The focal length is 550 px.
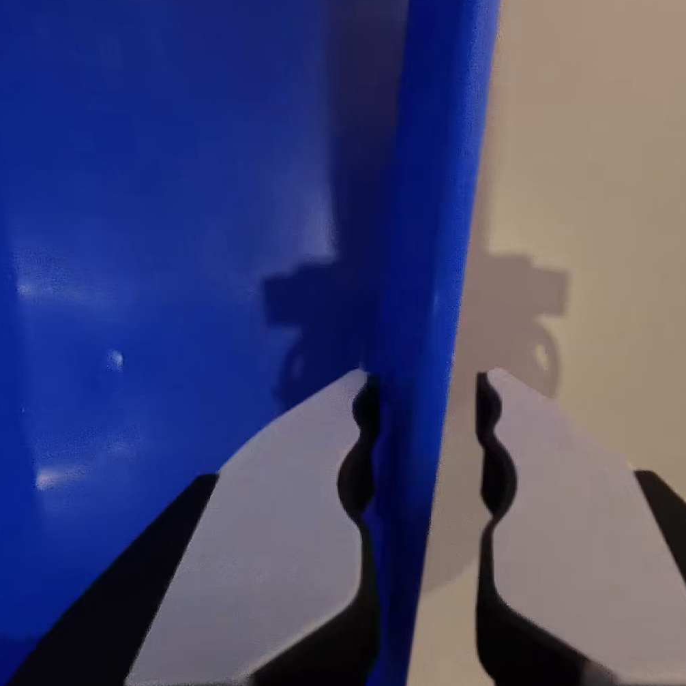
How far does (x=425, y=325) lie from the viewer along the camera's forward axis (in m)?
0.091

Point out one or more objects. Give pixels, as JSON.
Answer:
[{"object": "blue bin", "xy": [438, 110]}]

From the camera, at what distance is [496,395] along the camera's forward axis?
0.113 metres

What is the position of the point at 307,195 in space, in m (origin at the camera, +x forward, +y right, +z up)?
(0.182, -0.008, 0.044)

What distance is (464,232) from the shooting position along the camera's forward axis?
8.5 centimetres

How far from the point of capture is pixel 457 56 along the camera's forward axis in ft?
0.257

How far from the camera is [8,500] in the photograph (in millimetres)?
227

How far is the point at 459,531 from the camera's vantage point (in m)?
0.210

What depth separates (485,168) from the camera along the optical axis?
0.174 m

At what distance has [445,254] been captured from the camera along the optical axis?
85 millimetres
